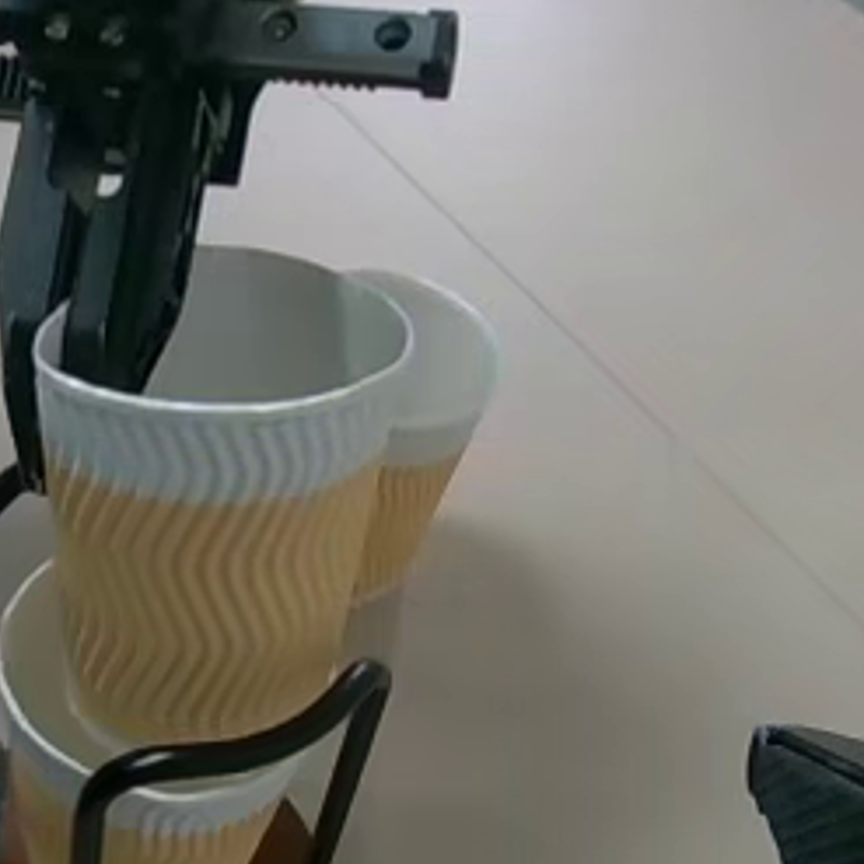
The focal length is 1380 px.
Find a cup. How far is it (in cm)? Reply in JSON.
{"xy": [215, 498], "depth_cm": 23.5}
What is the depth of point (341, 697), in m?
0.272
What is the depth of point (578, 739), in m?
0.428
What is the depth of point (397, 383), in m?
0.242
